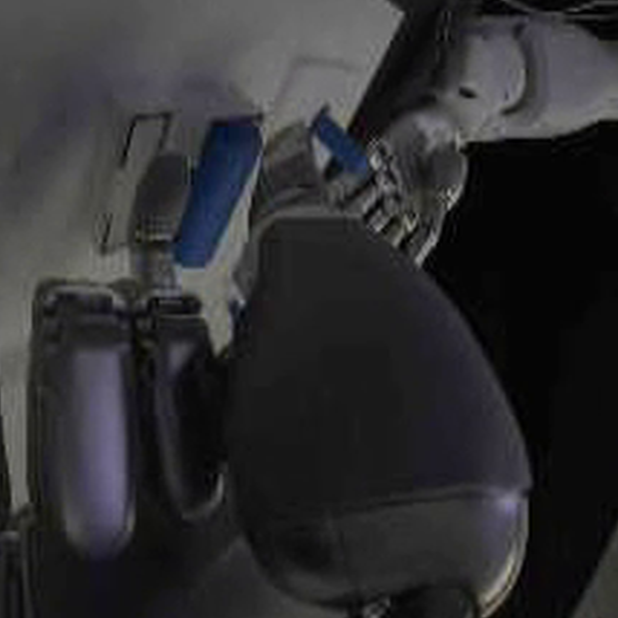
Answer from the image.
Prompt: Which is the more distant of the surface at <356, 38> and the surface at <206, 116>?
(A) the surface at <356, 38> (B) the surface at <206, 116>
Response: A

Prompt: What distance is the surface at <79, 33> from the camera at?
(A) 9.2 centimeters (B) 14.0 centimeters
Response: A

Prompt: Can you estimate how far the surface at <41, 246> is from the surface at <79, 33>?
(A) 7.5 centimeters (B) 2.4 centimeters (C) 4.3 centimeters (D) 1.4 centimeters
Response: A

Prompt: Which has the larger distance to the camera, the surface at <44, 194> or the surface at <373, 21>?
(A) the surface at <373, 21> (B) the surface at <44, 194>
Response: A

Prompt: How far would I have to move to get from the surface at <356, 38> to the surface at <206, 116> in a straight line?
(A) 9.7 centimeters (B) 16.8 centimeters
Response: B

Prompt: How far is the surface at <41, 246> from me, looking through this camera?
(A) 8.9 centimeters (B) 13.3 centimeters
Response: B

Prompt: How far does the camera sit from the surface at <142, 114>?
(A) 13.5 centimeters (B) 45.3 centimeters (C) 24.7 centimeters (D) 82.9 centimeters
Response: A

Prompt: So how far is the surface at <373, 21> from the surface at <142, 114>?
(A) 6.0 centimeters (B) 11.7 centimeters (C) 3.1 centimeters (D) 22.6 centimeters
Response: D

